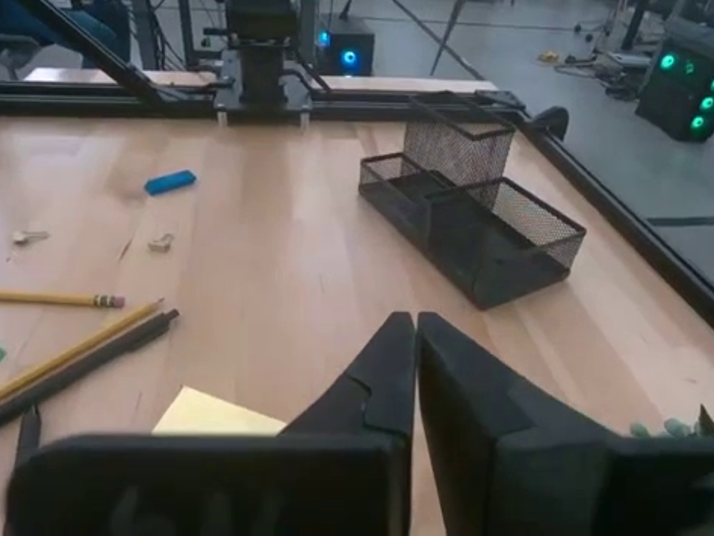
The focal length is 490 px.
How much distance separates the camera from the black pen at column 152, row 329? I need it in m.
0.343

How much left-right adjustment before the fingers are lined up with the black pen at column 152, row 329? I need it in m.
0.163 left

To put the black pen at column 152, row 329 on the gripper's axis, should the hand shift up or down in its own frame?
down

